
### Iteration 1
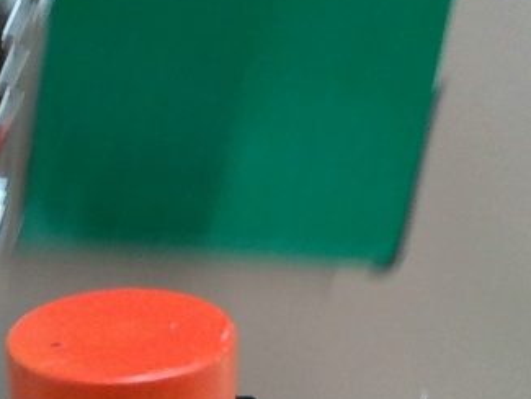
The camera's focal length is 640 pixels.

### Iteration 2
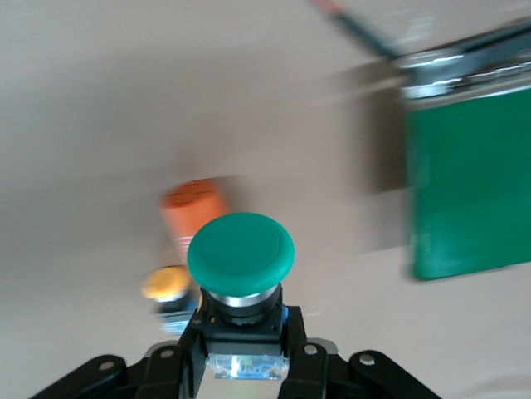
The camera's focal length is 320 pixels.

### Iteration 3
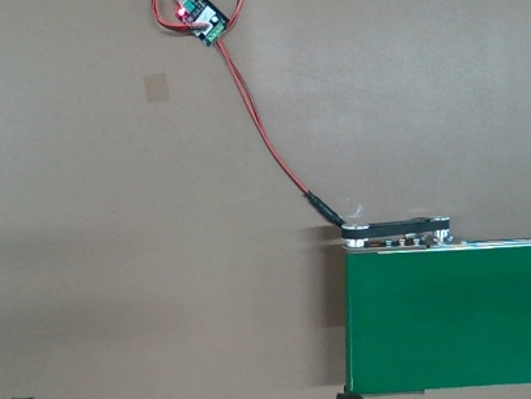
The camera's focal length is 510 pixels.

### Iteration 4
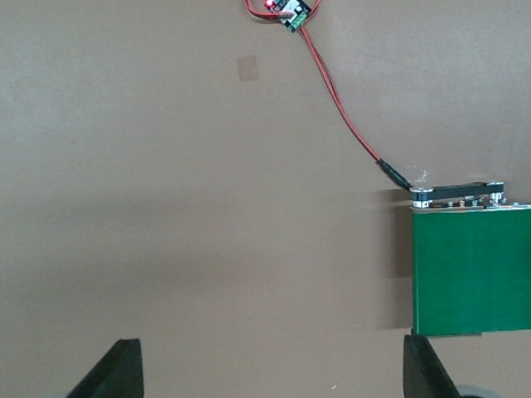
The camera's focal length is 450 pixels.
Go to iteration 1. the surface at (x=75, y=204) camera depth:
8.0 inches
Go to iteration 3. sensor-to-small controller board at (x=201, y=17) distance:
20.8 inches
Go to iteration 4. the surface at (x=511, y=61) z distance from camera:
20.6 inches
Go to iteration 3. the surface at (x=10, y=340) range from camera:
21.5 inches
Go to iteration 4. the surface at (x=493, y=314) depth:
19.9 inches
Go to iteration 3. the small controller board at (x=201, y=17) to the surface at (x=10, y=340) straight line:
16.3 inches
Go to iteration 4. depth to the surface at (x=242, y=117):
21.8 inches
